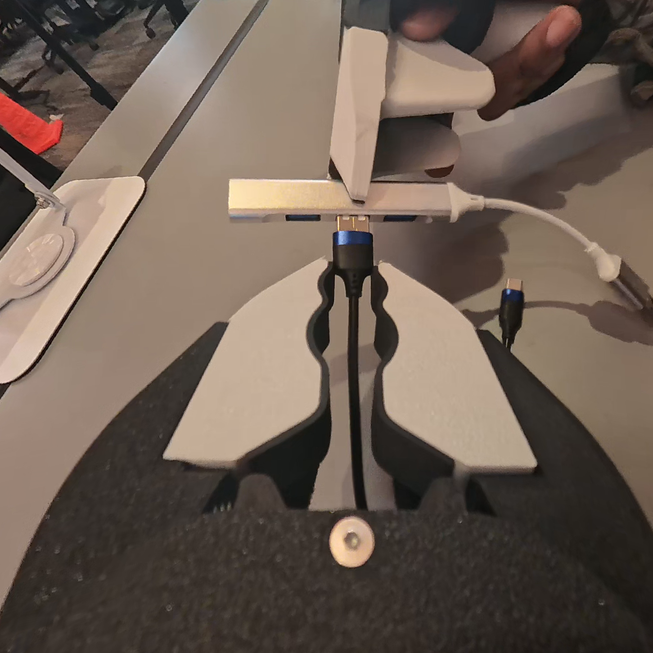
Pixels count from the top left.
How far is the point at (115, 71) from me, looking through this camera? Use mm. Format: JSON Answer: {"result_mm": 2826}
Is the point at (638, 265) at less than 80 mm from the camera? Format: JSON Answer: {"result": false}
I need to know which of the point at (353, 257) and the point at (594, 107) is farther from the camera. Format: JSON Answer: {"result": "point at (594, 107)"}
What depth would a depth sensor at the camera report for the point at (629, 135)? Use mm. Format: JSON Answer: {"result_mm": 191}
Is the point at (562, 606) less than 30 mm from the camera? Format: JSON Answer: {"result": false}
